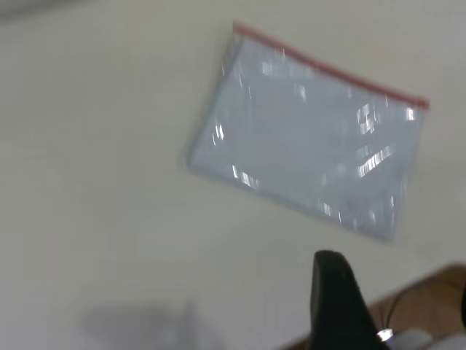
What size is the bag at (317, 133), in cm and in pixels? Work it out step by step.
True span ≈ 31.7 cm
Endpoints: (212, 95), (410, 168)
Span in the image = √((410 − 212)² + (168 − 95)²) = 211 px
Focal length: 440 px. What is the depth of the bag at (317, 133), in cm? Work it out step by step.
Distance = focal length × true span / span in the image = 440 × 31.7 / 211 = 66.1 cm
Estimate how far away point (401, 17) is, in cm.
76.3
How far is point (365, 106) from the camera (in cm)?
68.9
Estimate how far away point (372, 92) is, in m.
0.70
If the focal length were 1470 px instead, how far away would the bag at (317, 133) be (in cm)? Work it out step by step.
Distance = focal length × true span / span in the image = 1470 × 31.7 / 211 = 220.8 cm
